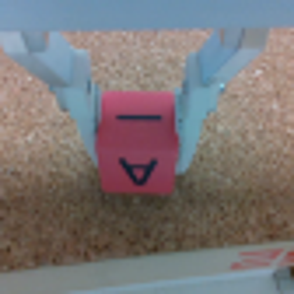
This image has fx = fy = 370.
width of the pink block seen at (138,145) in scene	3.5 cm
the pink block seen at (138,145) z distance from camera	16.7 cm
